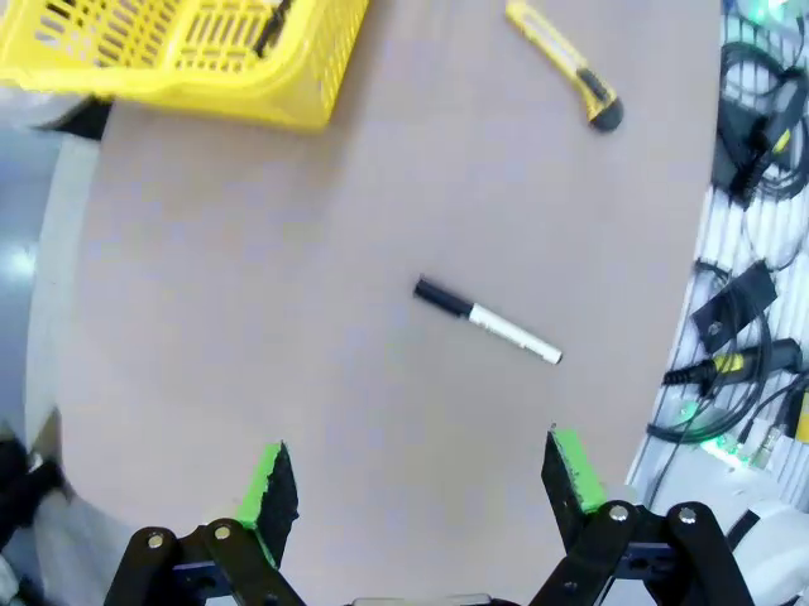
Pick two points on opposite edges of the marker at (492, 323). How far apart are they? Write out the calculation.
Actual size ≈ 13.8 cm
Edges: (416, 285), (560, 357)
Size in pixels = √((560 − 416)² + (357 − 285)²) = 161 px
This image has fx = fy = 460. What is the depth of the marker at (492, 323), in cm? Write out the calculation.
Distance = focal length × actual size ÷ size in pixels = 460 × 13.8 ÷ 161 = 39.4 cm
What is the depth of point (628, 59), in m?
0.345
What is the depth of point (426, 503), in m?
0.393
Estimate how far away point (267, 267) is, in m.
0.383
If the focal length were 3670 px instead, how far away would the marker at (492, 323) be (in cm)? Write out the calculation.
Distance = focal length × actual size ÷ size in pixels = 3670 × 13.8 ÷ 161 = 314.6 cm
